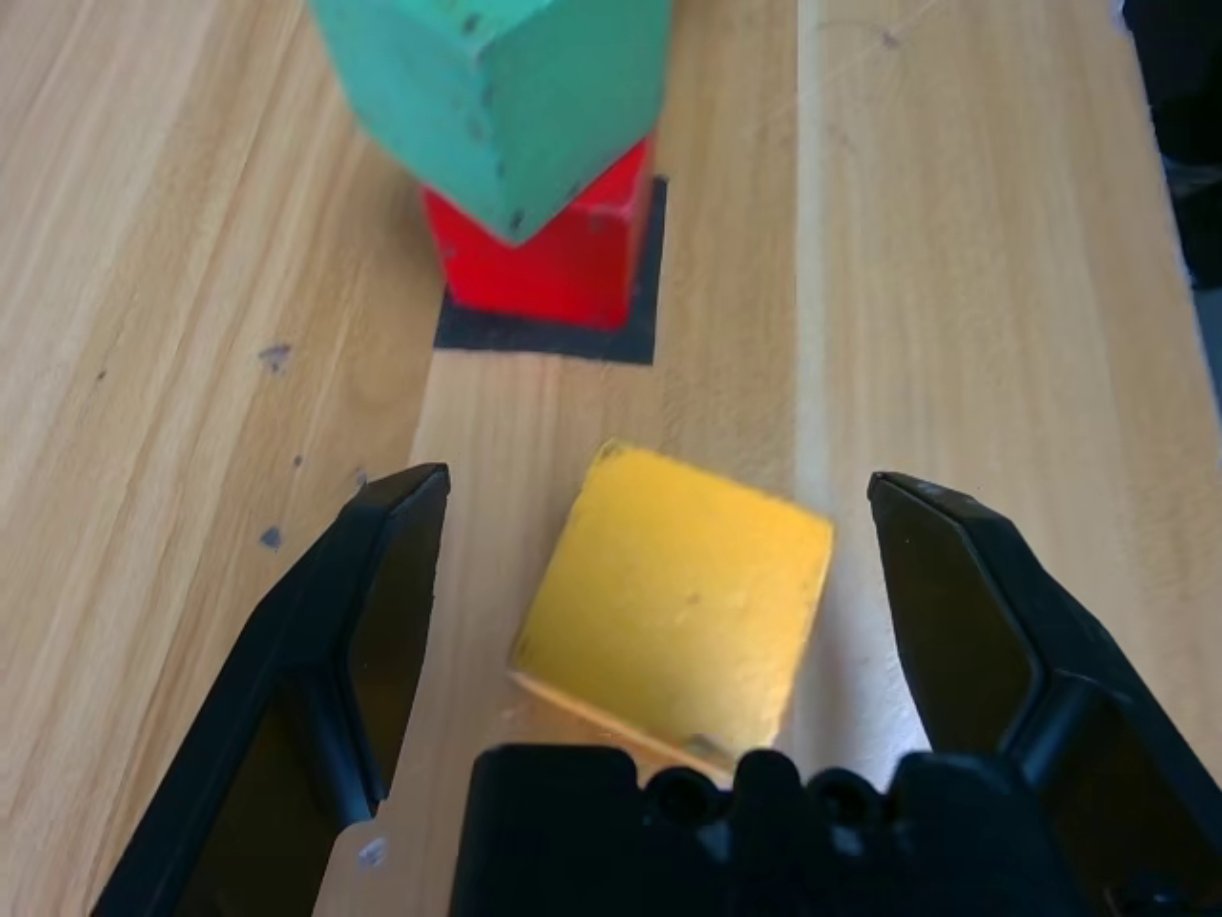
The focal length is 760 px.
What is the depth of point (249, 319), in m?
0.175
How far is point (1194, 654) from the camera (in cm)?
14.2
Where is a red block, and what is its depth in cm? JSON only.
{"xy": [569, 276], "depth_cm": 15.6}
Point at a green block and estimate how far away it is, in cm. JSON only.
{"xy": [506, 100], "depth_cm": 10.5}
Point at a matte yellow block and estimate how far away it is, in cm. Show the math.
Pixel: (673, 612)
Opposite edges: (628, 732), (732, 483)
Size in the image = √((732 − 628)² + (732 − 483)²) = 270 px
Real size ≈ 4.0 cm
Distance from the camera = focal length × real size / size in the image = 760 × 4.0 / 270 = 11.3 cm
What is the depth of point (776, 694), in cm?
10.4
